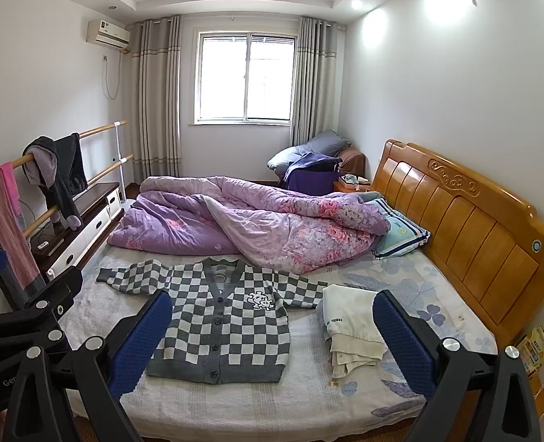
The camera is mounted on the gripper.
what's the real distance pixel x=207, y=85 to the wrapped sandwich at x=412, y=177 This image doesn't seem to have a wrapped sandwich in it.
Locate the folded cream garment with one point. x=352, y=327
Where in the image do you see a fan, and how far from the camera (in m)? I don't see the fan anywhere in the frame.
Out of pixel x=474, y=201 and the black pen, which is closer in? I can't tell, because I don't see any black pen.
